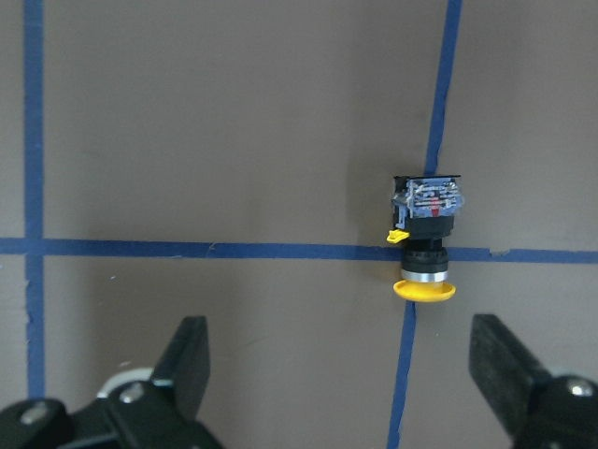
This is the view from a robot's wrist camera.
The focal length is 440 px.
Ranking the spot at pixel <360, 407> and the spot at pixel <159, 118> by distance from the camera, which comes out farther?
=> spot at pixel <360, 407>
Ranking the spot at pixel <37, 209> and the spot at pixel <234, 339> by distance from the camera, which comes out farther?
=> spot at pixel <234, 339>
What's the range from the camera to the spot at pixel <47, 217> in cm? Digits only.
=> 24.6
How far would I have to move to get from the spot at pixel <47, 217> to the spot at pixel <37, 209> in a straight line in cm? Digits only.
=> 0.7
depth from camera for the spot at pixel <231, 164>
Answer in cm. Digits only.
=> 26.1
